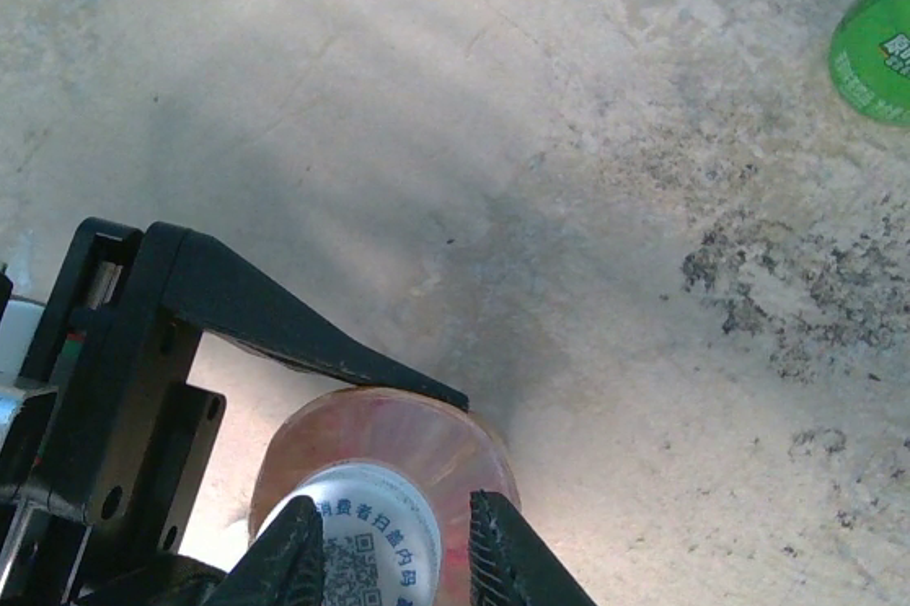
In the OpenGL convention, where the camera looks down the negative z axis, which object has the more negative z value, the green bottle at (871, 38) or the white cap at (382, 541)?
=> The green bottle.
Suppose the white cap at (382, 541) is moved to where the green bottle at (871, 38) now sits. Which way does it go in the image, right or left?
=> Right.
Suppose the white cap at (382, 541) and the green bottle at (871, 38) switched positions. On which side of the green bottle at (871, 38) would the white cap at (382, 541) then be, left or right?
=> Right.
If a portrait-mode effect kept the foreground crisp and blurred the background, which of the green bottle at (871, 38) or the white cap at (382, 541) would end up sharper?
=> The white cap.
